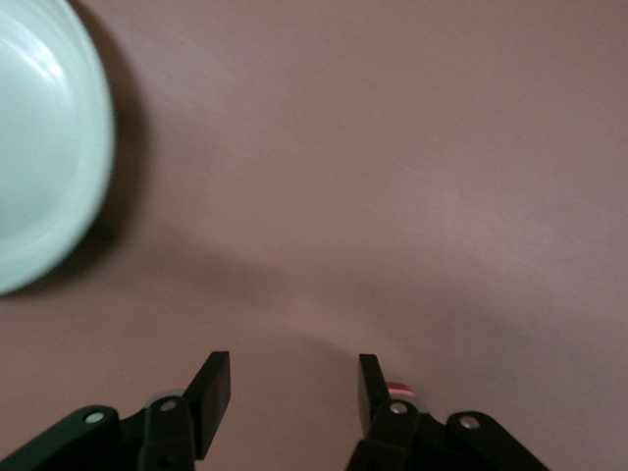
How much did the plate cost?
I can't tell the plate's price from a photo.
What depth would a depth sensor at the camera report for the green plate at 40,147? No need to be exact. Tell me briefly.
Around 0.22 metres.
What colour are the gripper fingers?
Black
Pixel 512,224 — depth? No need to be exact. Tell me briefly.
0.24 metres, roughly.
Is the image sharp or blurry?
Blurry
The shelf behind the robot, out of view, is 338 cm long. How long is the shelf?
338 cm
